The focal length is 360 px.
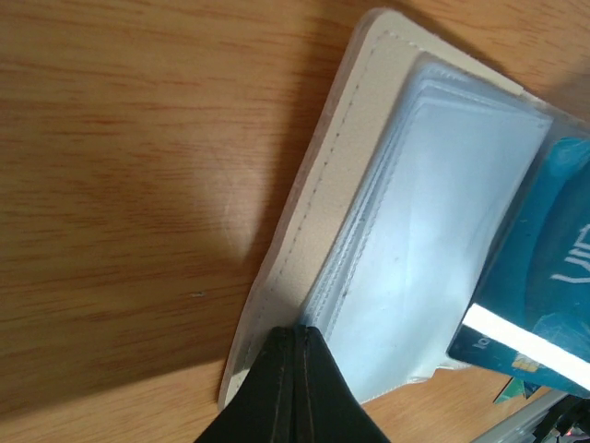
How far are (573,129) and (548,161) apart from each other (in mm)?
18

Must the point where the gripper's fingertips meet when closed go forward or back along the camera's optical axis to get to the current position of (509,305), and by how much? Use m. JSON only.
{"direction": "forward", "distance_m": 0.025}

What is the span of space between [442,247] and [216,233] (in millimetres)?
67

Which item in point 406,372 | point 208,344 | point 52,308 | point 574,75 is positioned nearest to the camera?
point 52,308

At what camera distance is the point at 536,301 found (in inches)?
4.50

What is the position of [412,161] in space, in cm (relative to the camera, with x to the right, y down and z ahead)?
(2.8, -1.3, 8.3)

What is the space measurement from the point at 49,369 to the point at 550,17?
0.14 meters

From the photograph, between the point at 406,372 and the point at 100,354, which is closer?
the point at 100,354

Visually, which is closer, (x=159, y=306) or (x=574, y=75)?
(x=159, y=306)

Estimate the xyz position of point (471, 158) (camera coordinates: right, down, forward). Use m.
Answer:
(0.046, -0.016, 0.092)

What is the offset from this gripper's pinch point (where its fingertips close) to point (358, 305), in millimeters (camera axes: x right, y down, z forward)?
(17, -10, 3)

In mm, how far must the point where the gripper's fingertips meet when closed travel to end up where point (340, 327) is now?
14

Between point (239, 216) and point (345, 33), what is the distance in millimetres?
40

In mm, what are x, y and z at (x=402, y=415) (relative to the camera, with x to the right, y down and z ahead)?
(55, 99, 179)

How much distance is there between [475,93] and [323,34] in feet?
0.14

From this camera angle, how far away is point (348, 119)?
71 millimetres

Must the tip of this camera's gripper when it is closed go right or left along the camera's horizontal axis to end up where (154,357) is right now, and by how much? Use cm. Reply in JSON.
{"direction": "left", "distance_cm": 3.2}

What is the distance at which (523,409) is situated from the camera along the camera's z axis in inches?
13.55

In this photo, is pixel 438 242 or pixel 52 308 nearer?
pixel 52 308

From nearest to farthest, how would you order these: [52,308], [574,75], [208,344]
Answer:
[52,308]
[208,344]
[574,75]

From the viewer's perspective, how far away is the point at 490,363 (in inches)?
5.11

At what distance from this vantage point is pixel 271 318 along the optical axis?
0.291 ft

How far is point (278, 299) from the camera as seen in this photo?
0.09 meters

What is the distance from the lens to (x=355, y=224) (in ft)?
0.28

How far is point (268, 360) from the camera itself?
0.238 feet

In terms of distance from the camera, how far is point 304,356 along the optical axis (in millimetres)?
76

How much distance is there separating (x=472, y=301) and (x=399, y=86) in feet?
0.28
